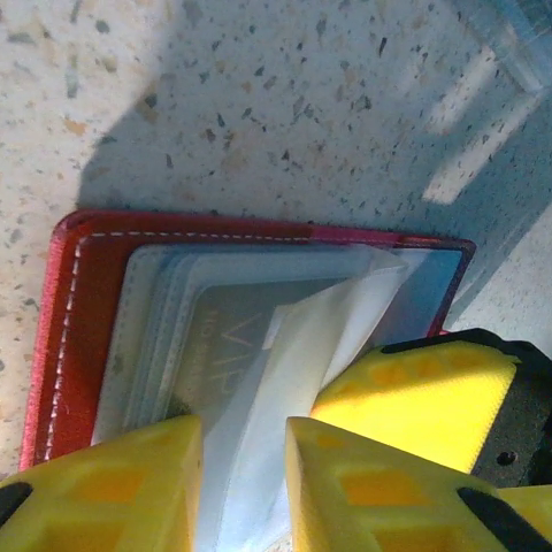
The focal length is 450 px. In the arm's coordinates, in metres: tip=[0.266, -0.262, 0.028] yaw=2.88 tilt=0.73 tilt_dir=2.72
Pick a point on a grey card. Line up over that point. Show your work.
Grey card: pixel (215, 338)
Spot straight below the gripper: (212, 410)
Error right in the picture ≈ 0.002 m
Error up in the picture ≈ 0.020 m
Picture right, in the arm's axes = (cos(yaw), sin(yaw)) = (cos(2.88), sin(2.88)) = (-0.966, 0.259)
Picture up, in the arm's axes = (-sin(yaw), cos(yaw)) = (-0.259, -0.966)
Move = error right · picture right + error up · picture up = 0.002 · (-0.966, 0.259) + 0.020 · (-0.259, -0.966) = (-0.007, -0.019) m
Goal = tip + move = (0.266, -0.262) + (-0.007, -0.019) = (0.259, -0.281) m
Distance to move = √((-0.007)² + (-0.019)²) = 0.02025 m
Lined up before the move (within 0.02 m)? 0.02025 ≥ 0.02, so no
